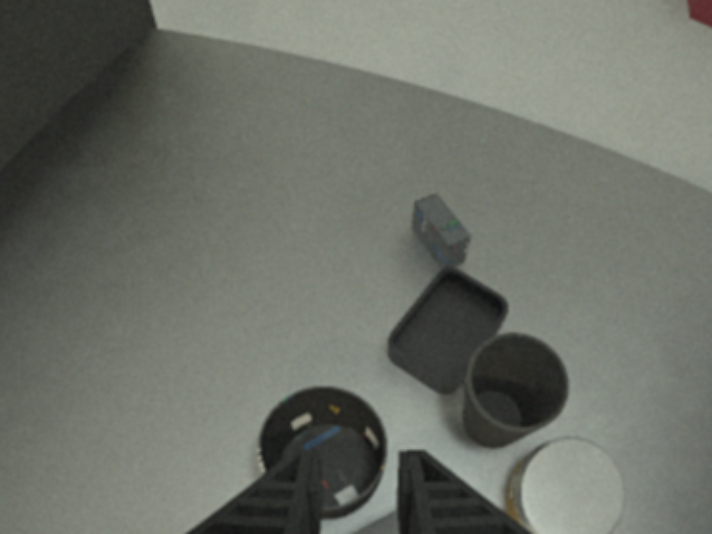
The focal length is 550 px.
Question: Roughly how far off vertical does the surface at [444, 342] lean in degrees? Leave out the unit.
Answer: 90

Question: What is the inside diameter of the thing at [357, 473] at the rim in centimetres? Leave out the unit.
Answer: 7.6

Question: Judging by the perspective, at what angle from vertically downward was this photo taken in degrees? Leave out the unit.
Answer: 34

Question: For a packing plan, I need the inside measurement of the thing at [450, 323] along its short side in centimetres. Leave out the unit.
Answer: 5.9

